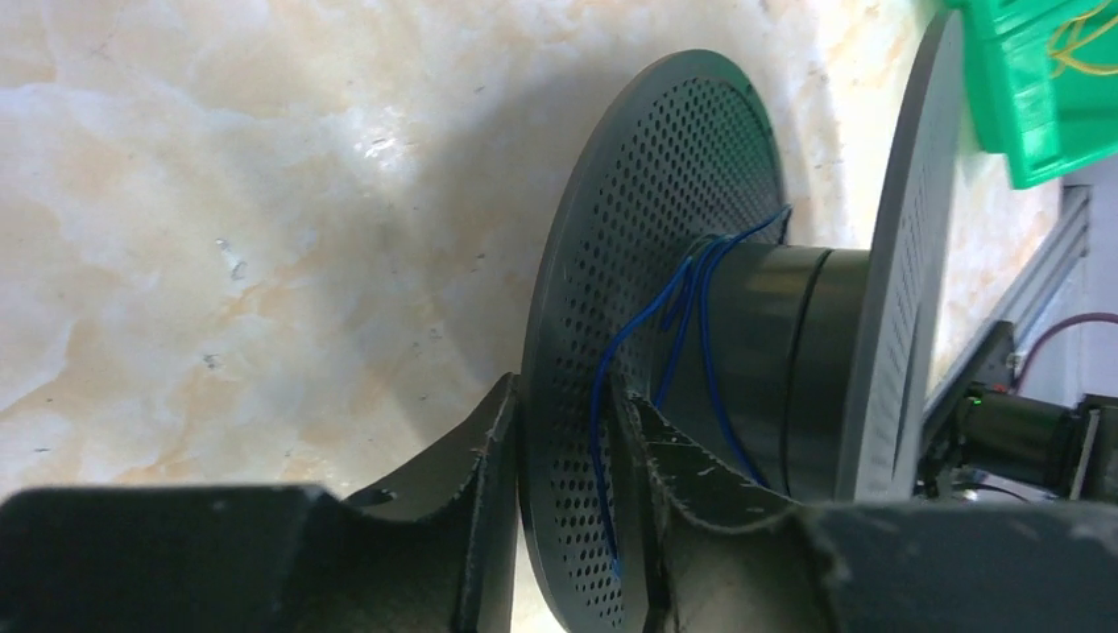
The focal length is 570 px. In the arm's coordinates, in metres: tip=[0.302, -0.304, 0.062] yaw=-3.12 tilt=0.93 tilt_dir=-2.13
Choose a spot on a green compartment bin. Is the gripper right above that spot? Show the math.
Green compartment bin: at (1042, 111)
Going straight down, the gripper lands at: (568, 390)
Gap right in the image ≈ 0.347 m
Gap up in the image ≈ 0.116 m
Image right, in the arm's axes = (cos(yaw), sin(yaw)) = (cos(-3.12), sin(-3.12)) = (-1.000, -0.022)
Image up, in the arm's axes = (-sin(yaw), cos(yaw)) = (0.022, -1.000)
Move = gap right × image right + gap up × image up = 0.347 × (-1.000, -0.022) + 0.116 × (0.022, -1.000) = (-0.344, -0.124) m
Goal = tip + move = (0.302, -0.304) + (-0.344, -0.124) = (-0.042, -0.428) m
Length of the move = √((-0.344)² + (-0.124)²) = 0.366 m
Lined up (within 0.02 m)? 0.366 ≥ 0.02, so no
